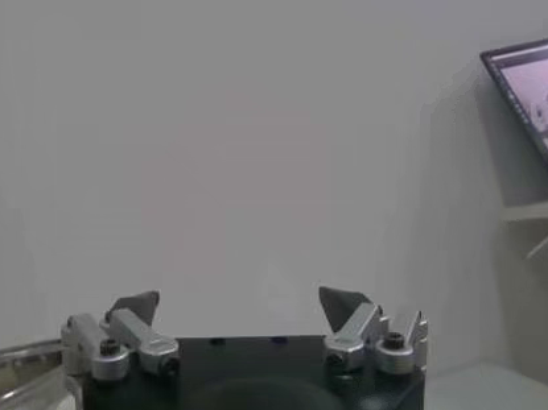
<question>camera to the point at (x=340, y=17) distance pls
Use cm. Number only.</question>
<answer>67.6</answer>
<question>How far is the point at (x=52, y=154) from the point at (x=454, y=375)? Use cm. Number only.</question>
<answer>68.0</answer>
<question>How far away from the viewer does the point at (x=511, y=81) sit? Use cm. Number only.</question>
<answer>67.3</answer>
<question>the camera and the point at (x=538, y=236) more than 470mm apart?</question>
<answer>yes</answer>
